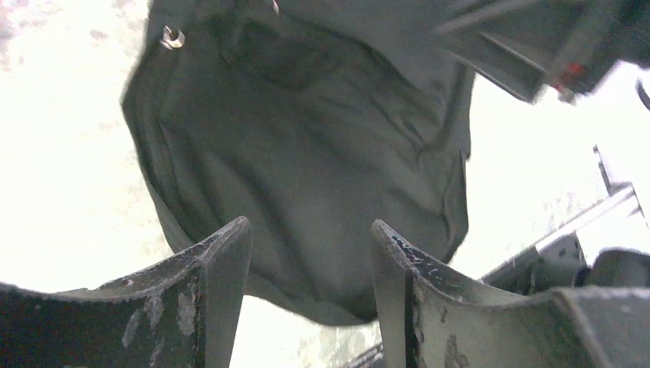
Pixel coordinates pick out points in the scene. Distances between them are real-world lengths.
What is the distance between the point at <403, 126> and the point at <603, 99>, measured point to point?
0.479 meters.
What's the range from the camera to the point at <567, 50>?
0.179 meters.
Taking depth into account, what's the distance between the point at <520, 154> and the point at <389, 121>?
0.276 meters.
